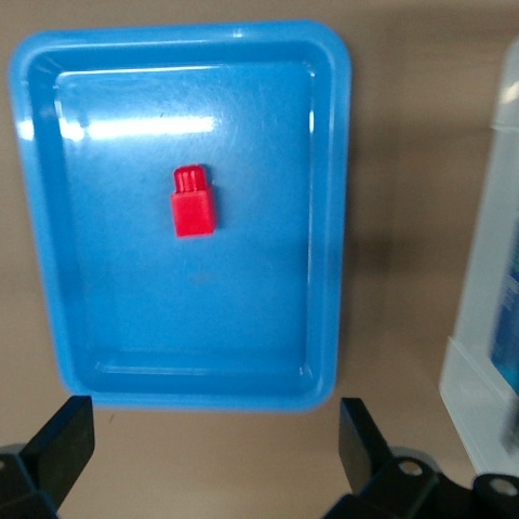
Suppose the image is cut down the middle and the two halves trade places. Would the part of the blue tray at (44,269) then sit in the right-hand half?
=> Yes
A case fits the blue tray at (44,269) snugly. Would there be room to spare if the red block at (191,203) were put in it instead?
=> Yes
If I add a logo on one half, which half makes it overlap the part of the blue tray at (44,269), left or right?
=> Left
